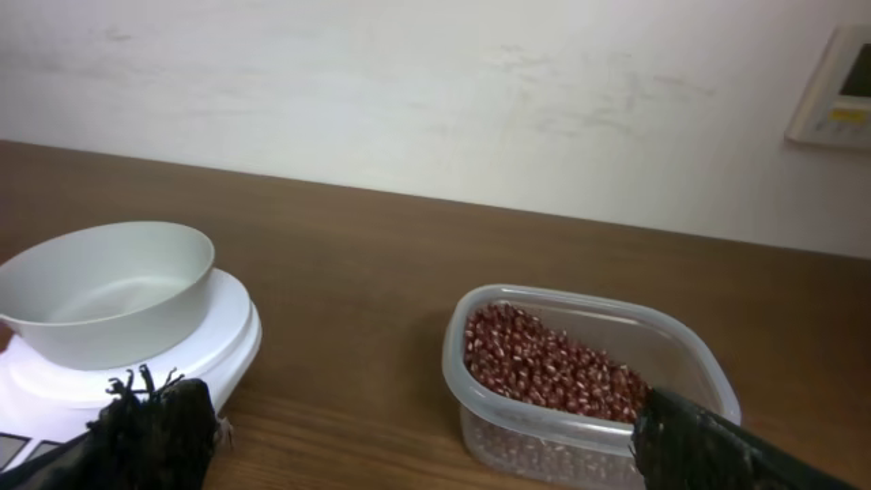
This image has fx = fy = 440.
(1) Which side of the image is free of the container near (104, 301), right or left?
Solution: Right.
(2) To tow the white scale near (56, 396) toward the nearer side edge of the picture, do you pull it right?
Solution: No.
